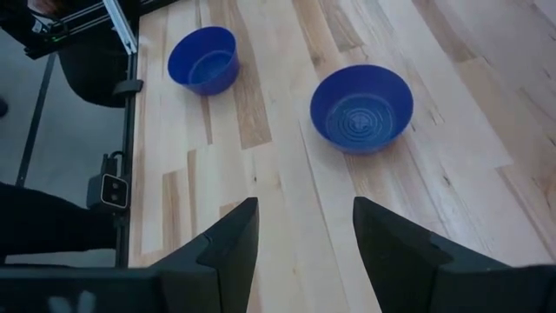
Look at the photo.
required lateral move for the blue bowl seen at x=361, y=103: right
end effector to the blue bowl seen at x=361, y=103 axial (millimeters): 284
